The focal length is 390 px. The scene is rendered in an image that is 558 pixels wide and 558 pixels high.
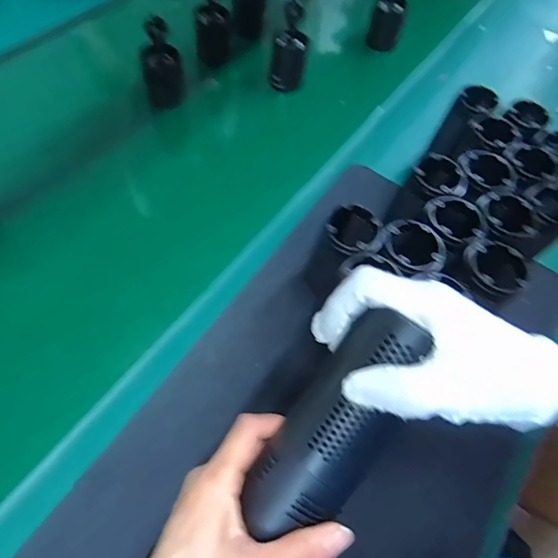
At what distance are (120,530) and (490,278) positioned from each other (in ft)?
1.287

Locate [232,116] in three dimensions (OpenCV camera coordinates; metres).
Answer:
(-0.088, -0.303, 0.716)

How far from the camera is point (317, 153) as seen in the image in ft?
2.268

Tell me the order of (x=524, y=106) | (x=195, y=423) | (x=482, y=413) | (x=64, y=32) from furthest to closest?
(x=64, y=32) > (x=524, y=106) > (x=195, y=423) > (x=482, y=413)

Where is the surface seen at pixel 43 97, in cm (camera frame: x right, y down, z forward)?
(-46.4, -35.7, 74.0)

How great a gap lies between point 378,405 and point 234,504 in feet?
0.326

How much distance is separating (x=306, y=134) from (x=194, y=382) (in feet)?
1.579

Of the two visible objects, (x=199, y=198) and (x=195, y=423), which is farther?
(x=199, y=198)

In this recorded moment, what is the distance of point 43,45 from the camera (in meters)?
0.713

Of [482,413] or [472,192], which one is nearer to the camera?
[482,413]

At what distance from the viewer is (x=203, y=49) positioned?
63.3 cm

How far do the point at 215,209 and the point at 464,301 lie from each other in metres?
0.637

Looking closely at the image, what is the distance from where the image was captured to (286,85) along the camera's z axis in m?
0.625

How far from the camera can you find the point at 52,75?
0.738 m

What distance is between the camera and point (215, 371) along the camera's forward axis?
0.389 m

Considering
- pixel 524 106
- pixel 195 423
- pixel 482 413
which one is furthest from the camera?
pixel 524 106

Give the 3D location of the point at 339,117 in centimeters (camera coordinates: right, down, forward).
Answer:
(9.8, -26.2, 63.4)

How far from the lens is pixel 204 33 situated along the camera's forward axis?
61.5cm

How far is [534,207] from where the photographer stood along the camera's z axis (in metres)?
0.385

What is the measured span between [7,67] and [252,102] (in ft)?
1.503

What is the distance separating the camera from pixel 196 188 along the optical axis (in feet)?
2.590

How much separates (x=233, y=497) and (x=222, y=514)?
10mm

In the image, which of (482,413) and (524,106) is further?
(524,106)
